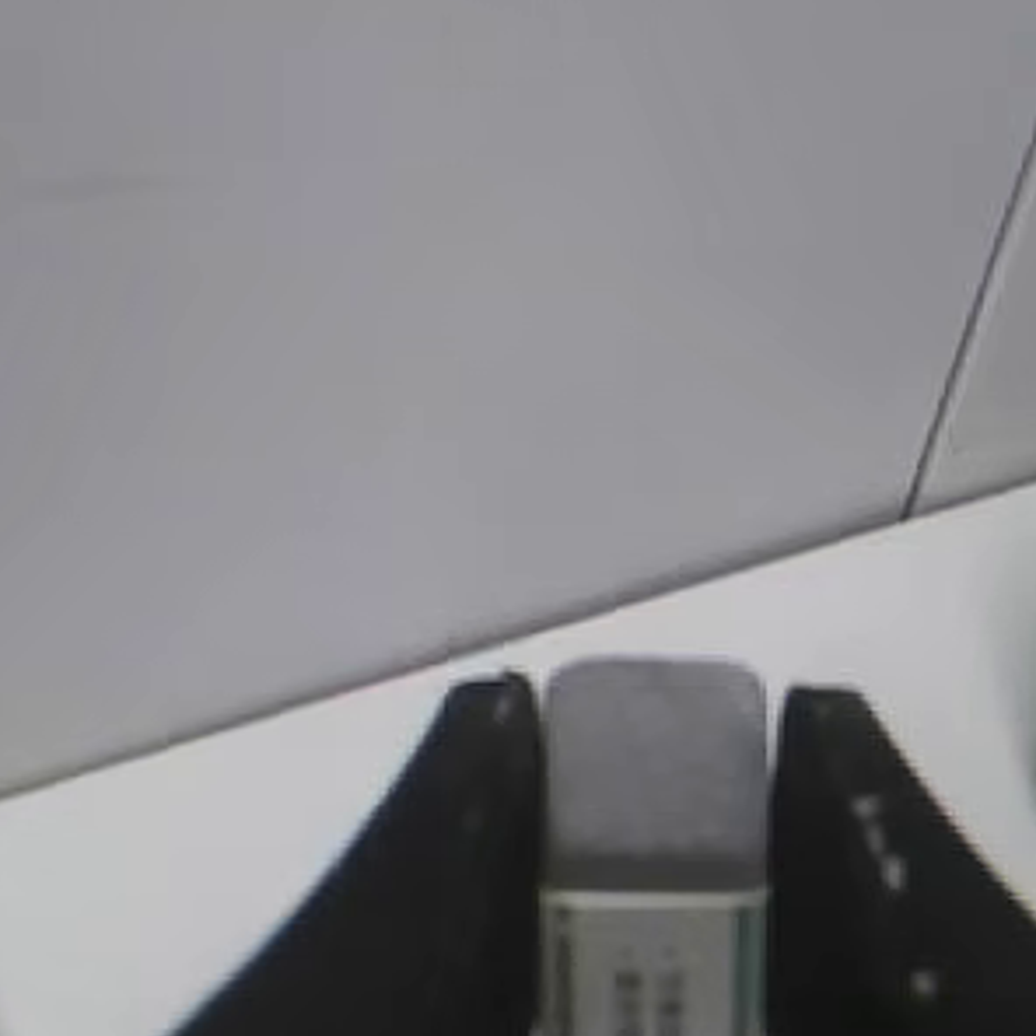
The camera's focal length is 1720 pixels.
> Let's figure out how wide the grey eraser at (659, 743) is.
1.3 cm
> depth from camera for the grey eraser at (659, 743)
10.6 cm
